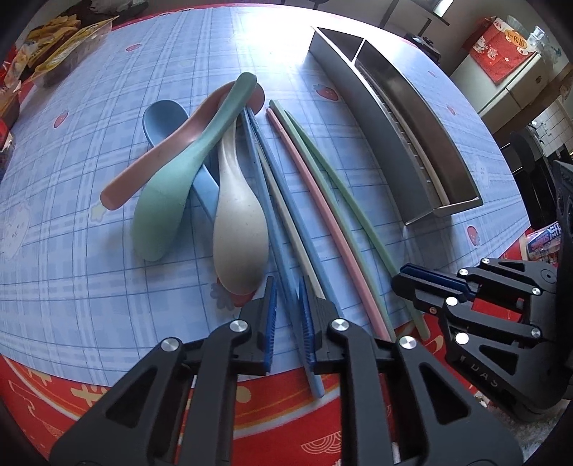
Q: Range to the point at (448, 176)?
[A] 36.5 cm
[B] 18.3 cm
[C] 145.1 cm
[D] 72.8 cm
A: [B]
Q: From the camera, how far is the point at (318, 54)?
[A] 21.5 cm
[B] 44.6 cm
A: [A]
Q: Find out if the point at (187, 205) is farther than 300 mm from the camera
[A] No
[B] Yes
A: [A]
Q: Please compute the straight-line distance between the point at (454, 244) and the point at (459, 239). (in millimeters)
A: 13 mm
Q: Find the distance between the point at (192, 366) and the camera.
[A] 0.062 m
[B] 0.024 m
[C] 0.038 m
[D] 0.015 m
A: [A]
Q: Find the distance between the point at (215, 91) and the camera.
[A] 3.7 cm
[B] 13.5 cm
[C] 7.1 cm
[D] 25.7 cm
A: [B]
